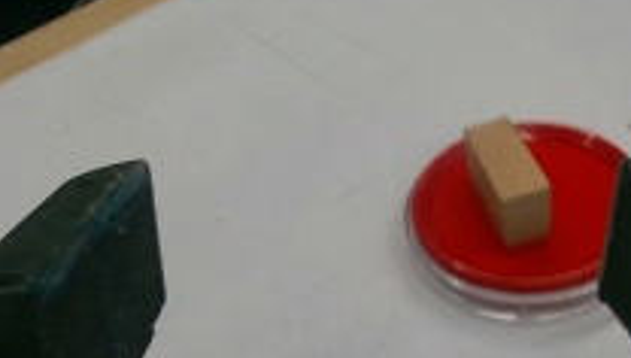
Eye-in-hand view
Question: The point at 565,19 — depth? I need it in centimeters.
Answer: 30.9 cm

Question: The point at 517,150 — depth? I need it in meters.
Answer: 0.197 m

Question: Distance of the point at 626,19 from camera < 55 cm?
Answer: yep

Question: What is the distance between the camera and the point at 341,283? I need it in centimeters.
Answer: 22.4 cm

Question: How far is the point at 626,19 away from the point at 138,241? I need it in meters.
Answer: 0.270 m

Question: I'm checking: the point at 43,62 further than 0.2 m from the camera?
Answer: yep

